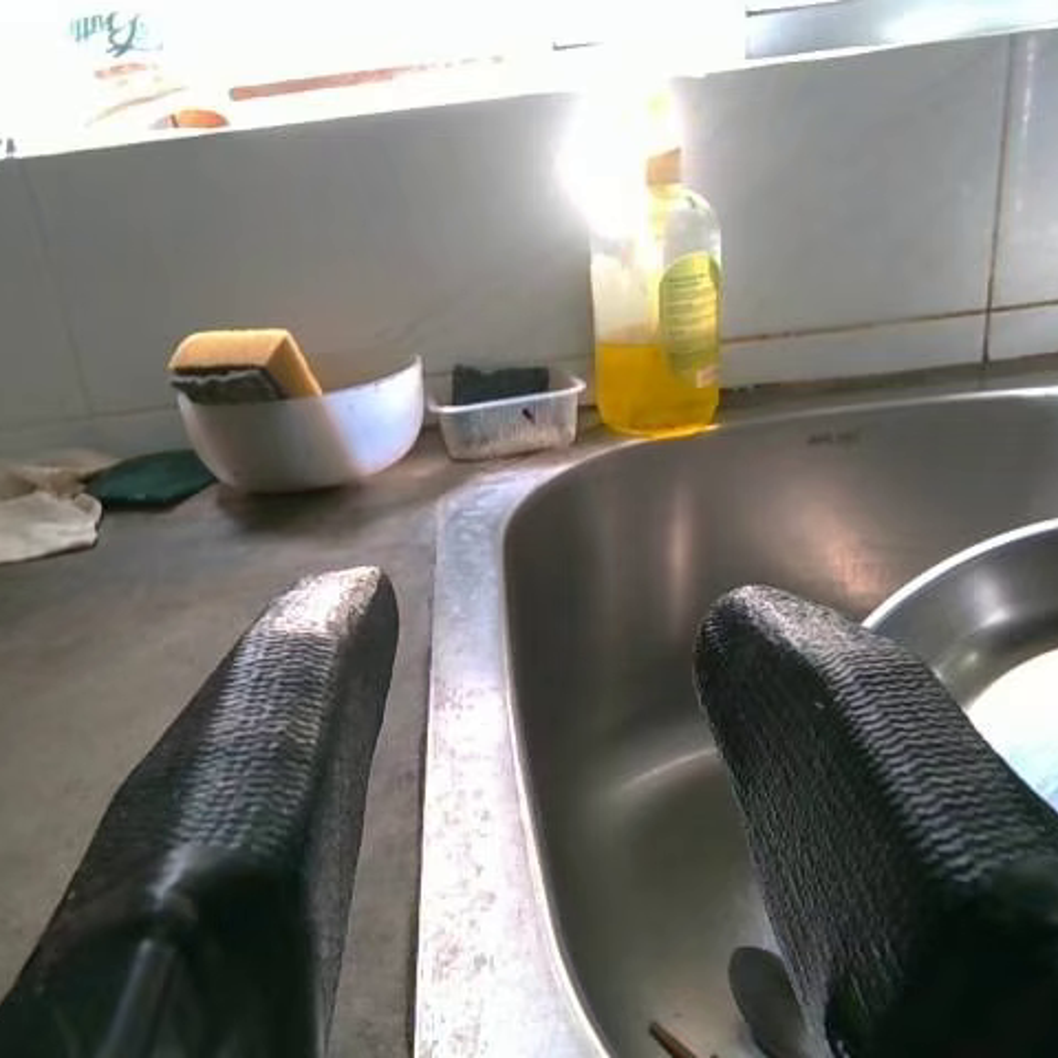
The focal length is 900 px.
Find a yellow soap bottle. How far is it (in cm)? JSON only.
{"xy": [653, 270], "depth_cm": 49.7}
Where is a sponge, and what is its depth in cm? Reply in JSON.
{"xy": [212, 362], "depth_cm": 45.7}
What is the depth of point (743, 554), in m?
0.537
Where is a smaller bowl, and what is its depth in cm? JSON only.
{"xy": [307, 441], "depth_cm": 47.1}
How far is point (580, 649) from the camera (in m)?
0.472
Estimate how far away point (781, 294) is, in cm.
57.1
